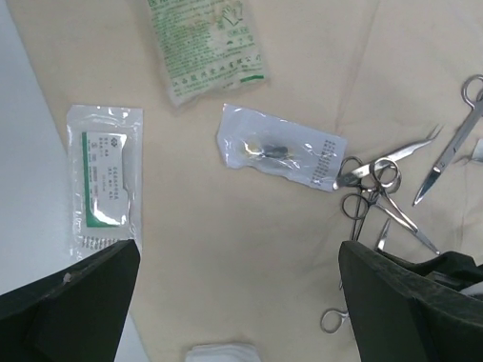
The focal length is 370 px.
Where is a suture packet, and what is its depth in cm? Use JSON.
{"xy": [105, 181], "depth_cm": 31.1}
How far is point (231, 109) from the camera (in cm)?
31.9
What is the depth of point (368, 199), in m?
0.35
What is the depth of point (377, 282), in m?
0.11
